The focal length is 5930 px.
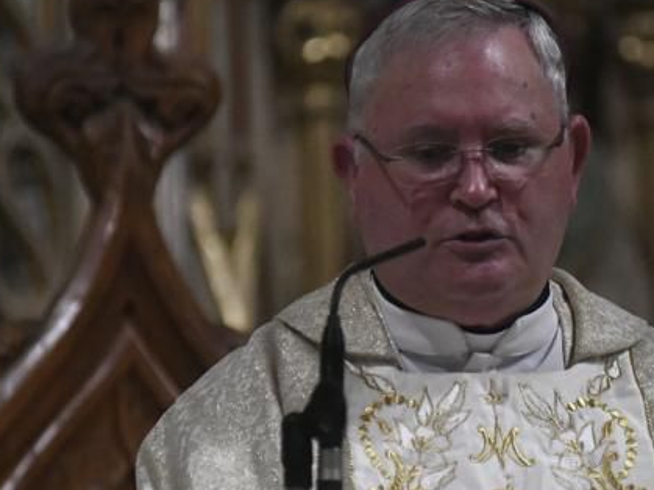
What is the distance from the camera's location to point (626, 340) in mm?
7418

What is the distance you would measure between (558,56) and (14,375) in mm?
1149

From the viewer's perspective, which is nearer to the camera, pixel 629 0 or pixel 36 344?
pixel 36 344

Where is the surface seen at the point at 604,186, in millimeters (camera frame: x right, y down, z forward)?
(608, -128, 12967)

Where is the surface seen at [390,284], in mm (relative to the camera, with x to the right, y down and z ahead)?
(78, 48, 7219)

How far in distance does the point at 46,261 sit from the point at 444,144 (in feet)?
15.8

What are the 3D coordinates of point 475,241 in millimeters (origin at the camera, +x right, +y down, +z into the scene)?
(174, -5, 6951)

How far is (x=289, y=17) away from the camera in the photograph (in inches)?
501

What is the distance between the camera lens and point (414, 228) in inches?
273

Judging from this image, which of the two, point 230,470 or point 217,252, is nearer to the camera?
point 230,470

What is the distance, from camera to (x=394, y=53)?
6990mm

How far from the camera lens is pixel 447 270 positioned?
6983 millimetres

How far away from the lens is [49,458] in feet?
26.1

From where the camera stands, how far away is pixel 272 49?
12885 mm

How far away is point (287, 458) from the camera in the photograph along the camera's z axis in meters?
5.65

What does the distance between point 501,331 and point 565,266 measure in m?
5.48

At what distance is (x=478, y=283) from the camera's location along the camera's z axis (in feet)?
22.9

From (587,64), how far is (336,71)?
1.99 ft

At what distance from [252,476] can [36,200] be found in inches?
193

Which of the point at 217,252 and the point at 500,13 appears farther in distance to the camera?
the point at 217,252

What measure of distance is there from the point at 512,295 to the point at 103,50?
127 centimetres
